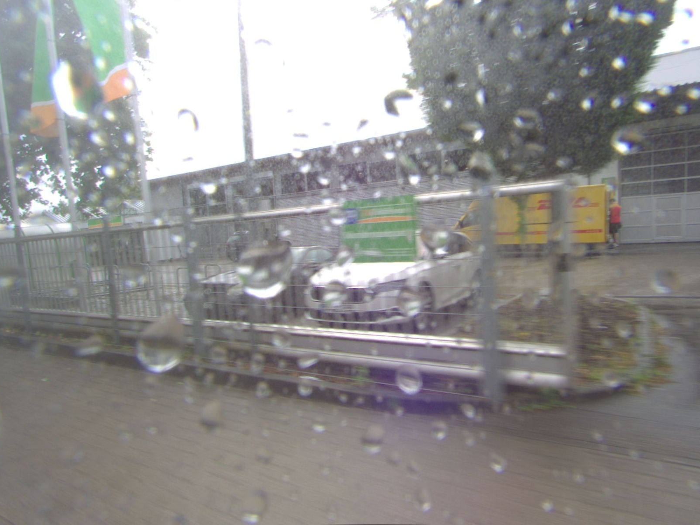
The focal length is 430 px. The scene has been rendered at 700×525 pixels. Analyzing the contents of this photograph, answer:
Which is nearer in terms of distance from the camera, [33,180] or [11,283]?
[11,283]

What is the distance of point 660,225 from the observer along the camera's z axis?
19.1 meters

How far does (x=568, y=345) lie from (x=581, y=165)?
2.73 m

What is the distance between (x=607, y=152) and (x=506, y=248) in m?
3.67

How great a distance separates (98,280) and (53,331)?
1513 millimetres

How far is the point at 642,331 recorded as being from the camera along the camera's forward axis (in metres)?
4.65

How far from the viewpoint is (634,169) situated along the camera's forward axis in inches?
771

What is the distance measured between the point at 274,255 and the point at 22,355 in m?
4.40

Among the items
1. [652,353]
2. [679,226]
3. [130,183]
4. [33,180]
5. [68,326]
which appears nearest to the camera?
[652,353]

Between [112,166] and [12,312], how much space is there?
19.5 feet

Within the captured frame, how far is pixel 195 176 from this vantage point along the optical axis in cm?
3584

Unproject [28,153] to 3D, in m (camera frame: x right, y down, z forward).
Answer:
(-8.17, -2.67, 11.50)

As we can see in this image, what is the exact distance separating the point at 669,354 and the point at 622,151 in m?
2.79

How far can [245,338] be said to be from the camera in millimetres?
4681

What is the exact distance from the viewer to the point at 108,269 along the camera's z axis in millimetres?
6063

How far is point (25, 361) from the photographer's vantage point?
593 cm

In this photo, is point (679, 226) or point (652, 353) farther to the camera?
point (679, 226)

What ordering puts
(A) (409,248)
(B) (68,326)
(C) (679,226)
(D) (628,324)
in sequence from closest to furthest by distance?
(A) (409,248) → (D) (628,324) → (B) (68,326) → (C) (679,226)

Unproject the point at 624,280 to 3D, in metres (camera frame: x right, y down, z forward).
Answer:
(6.65, 0.43, 10.04)

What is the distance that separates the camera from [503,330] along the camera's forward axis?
10.0 feet

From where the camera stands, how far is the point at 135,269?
18.6 feet

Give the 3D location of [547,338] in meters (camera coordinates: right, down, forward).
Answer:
(2.23, 0.82, 4.71)

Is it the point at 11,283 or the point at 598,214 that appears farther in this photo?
the point at 598,214
